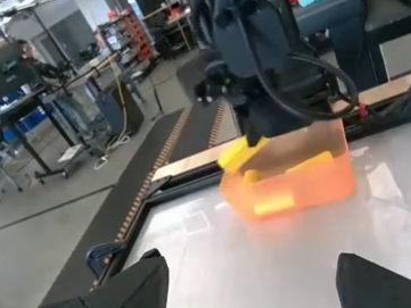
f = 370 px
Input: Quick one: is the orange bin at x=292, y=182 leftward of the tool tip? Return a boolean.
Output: False
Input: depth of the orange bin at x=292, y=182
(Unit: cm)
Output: Approximately 49.4 cm.
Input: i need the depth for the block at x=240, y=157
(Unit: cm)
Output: 53.3 cm.
